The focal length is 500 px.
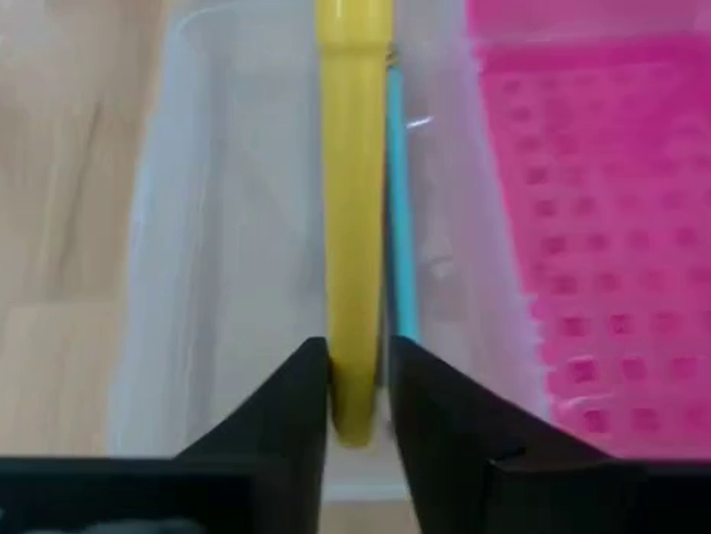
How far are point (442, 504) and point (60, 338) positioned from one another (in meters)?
0.178

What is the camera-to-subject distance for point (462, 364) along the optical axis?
0.603 ft

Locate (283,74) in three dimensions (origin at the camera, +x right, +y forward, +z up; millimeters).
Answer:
(-37, 251, 98)

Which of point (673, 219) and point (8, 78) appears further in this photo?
point (8, 78)

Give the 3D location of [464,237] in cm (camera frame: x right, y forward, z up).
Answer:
(4.2, 20.0, 1.1)

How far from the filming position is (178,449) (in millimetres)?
171

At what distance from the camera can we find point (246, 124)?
23.8 cm

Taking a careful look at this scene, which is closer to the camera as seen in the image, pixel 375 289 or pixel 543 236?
pixel 375 289

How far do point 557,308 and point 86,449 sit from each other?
0.603 feet

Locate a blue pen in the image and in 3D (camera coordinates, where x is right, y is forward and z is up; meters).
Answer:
[395,192], at (0.016, 0.207, 0.031)

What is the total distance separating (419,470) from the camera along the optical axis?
85mm

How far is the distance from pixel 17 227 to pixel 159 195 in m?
0.068

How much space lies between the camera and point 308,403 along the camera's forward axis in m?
0.073

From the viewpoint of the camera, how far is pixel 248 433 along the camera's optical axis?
6.2 cm

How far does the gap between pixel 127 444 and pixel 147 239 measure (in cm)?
8.6

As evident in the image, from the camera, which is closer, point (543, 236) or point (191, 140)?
point (543, 236)

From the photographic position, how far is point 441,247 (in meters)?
0.205

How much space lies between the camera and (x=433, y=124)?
229mm
